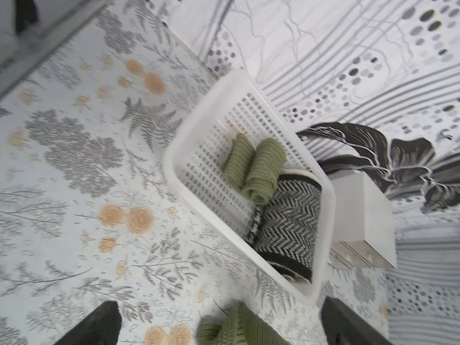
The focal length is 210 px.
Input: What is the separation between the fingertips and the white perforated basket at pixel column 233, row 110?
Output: About 0.396 m.
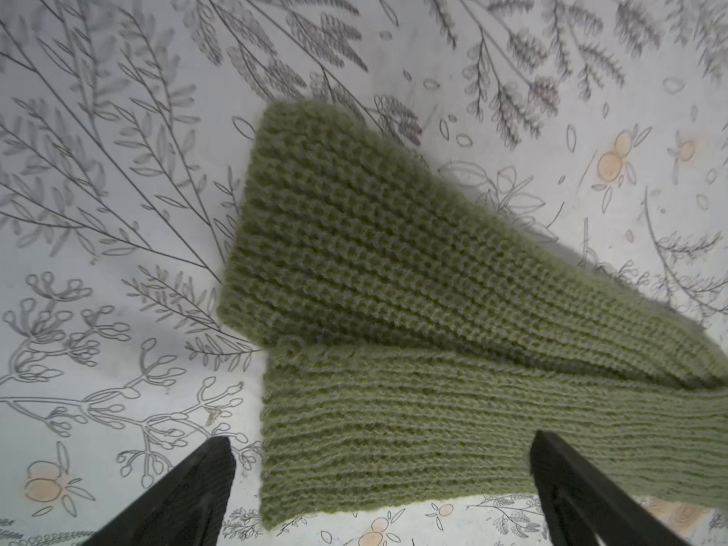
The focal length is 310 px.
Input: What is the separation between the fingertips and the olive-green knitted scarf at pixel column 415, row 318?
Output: About 0.046 m.
